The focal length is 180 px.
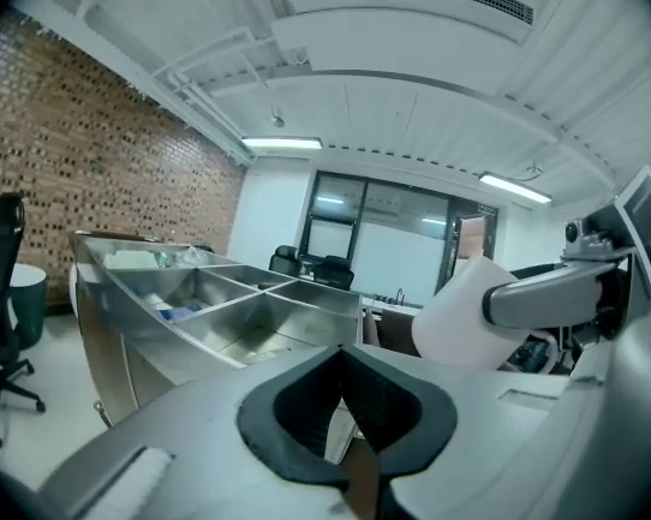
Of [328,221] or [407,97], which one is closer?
[407,97]

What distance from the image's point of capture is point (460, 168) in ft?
7.287

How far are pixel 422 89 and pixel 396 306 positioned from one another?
2.866 metres

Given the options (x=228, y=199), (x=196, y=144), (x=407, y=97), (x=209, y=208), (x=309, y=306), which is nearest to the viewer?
(x=309, y=306)

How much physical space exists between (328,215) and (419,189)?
5.701 feet

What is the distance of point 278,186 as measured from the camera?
10.032ft

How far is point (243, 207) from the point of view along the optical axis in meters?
3.237

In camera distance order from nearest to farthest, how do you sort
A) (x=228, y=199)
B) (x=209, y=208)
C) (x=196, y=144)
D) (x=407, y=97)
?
(x=407, y=97) → (x=196, y=144) → (x=209, y=208) → (x=228, y=199)

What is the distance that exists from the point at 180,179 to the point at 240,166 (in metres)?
1.324

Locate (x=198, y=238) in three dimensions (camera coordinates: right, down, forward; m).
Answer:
(-2.071, -0.327, 2.618)

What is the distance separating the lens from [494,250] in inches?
97.65

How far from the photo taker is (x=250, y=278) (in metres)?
0.624

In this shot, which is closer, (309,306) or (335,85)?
(309,306)

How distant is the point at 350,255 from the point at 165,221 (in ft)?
9.385

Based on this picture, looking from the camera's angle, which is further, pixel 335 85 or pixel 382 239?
pixel 382 239

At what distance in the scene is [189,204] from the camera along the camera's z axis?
2281 millimetres

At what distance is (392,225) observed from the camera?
9.893 ft

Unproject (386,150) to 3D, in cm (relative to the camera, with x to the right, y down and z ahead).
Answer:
(93.1, -168.1, 241.8)

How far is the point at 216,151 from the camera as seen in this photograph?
7.985 feet

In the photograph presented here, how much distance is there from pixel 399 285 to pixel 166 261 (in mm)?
3148

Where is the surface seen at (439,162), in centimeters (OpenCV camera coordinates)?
(176.3, -149.6, 229.2)

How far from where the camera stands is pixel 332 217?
10.411 ft

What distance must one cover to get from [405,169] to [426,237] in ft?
4.005
